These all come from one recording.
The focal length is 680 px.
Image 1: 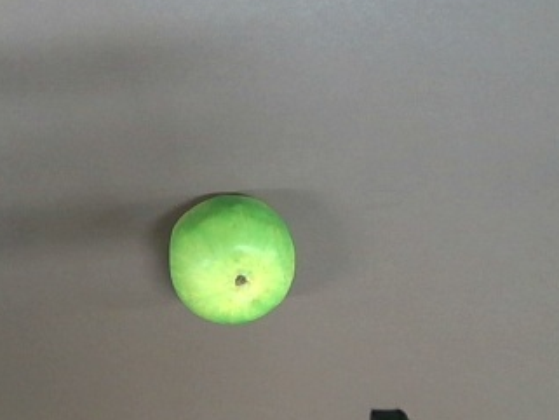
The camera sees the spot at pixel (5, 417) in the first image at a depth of 486 millimetres.
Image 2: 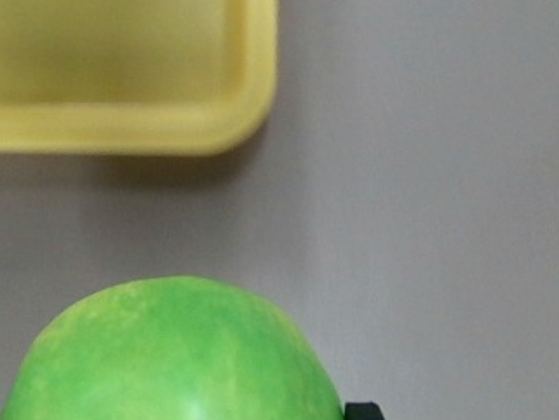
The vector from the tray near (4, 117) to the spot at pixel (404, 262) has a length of 202 millimetres.
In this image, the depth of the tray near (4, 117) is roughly 299 millimetres.
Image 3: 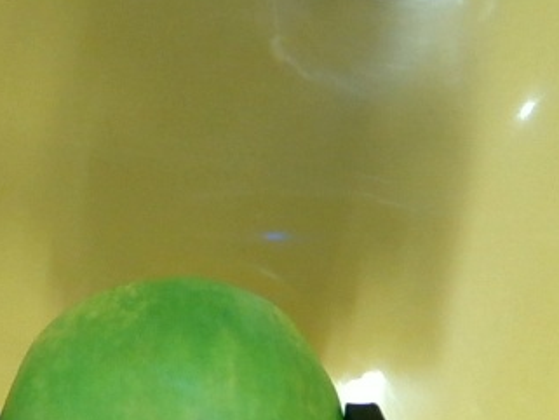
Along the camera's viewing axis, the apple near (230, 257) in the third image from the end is 394 millimetres out.
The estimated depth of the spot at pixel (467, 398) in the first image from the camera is 516 millimetres.
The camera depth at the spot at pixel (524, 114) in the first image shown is 451 millimetres.
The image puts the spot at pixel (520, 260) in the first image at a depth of 485 millimetres.
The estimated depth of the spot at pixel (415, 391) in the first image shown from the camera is 510 millimetres.
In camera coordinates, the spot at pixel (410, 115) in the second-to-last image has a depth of 338 millimetres.
